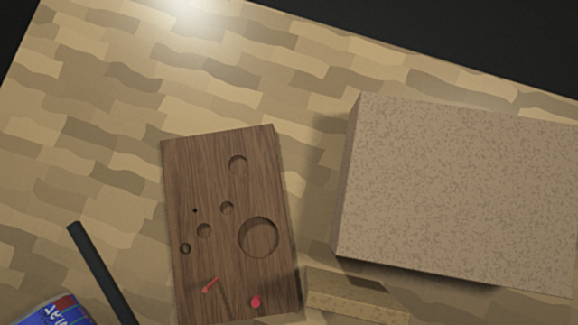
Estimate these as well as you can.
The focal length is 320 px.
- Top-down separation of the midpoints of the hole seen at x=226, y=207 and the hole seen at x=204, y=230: 3.4 centimetres
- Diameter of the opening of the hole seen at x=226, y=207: 1.5 centimetres
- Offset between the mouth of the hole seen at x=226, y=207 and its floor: 0.6 centimetres
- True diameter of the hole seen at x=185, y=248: 1.3 centimetres
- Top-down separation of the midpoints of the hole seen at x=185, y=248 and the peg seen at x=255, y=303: 9.4 centimetres
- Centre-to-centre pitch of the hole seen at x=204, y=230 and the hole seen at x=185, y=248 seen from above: 2.8 centimetres
